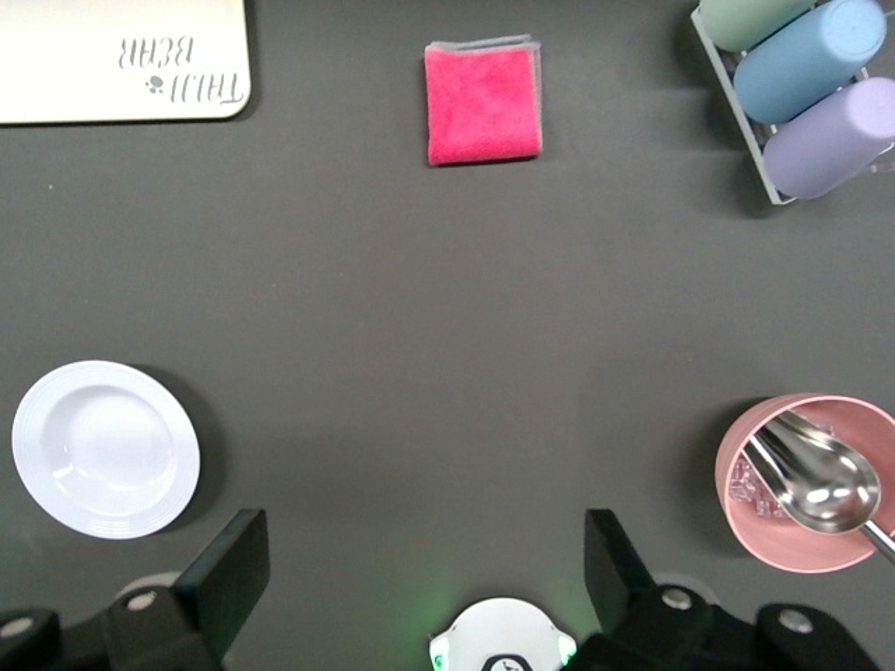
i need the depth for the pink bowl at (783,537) 60.4 cm
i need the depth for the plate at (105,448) 65.4 cm
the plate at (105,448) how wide 22.1 cm
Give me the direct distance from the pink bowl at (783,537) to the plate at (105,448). 80.3 cm
